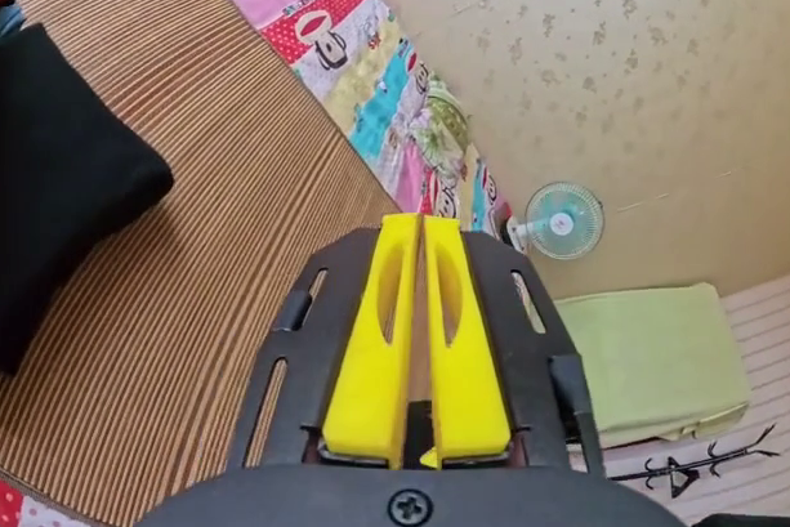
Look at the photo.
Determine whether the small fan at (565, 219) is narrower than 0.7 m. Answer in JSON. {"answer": true}
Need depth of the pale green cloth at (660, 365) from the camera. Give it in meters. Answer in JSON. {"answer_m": 1.84}
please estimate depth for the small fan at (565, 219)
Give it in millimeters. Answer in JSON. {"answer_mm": 1573}
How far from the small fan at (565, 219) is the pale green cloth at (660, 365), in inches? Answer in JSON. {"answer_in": 48}
